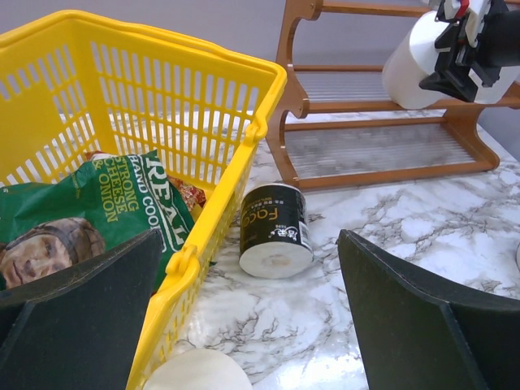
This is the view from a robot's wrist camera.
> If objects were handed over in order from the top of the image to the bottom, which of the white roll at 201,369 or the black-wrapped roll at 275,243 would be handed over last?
the white roll
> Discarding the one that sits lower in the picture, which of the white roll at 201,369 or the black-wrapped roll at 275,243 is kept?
the black-wrapped roll
